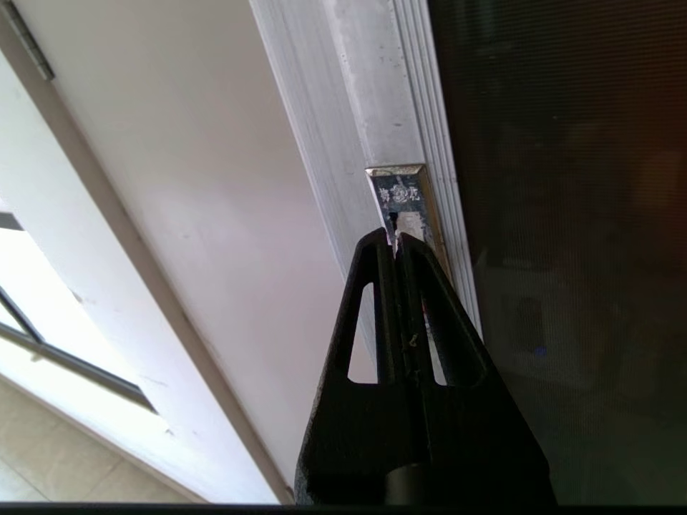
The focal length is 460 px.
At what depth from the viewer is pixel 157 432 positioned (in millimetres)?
1583

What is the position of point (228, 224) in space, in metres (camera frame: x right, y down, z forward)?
(-0.168, -0.048, 0.682)

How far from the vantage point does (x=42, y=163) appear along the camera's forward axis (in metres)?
0.844

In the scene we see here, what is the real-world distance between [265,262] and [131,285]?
417 mm

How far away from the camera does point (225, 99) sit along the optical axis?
1.756 ft

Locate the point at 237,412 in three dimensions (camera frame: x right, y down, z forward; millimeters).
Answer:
(-251, 369, 1105)

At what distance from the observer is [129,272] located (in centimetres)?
91.6

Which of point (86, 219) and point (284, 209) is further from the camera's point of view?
point (86, 219)

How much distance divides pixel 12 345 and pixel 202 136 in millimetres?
2303

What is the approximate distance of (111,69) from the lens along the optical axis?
2.053 feet

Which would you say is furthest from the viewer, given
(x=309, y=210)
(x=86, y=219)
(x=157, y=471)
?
(x=157, y=471)

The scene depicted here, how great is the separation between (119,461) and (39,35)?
78.97 inches

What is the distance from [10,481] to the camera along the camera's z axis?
2197 mm

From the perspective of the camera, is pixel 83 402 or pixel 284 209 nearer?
pixel 284 209

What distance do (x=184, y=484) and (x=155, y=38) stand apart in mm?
1788

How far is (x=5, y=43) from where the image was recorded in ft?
2.300

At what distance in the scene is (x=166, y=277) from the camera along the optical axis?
91.5 centimetres
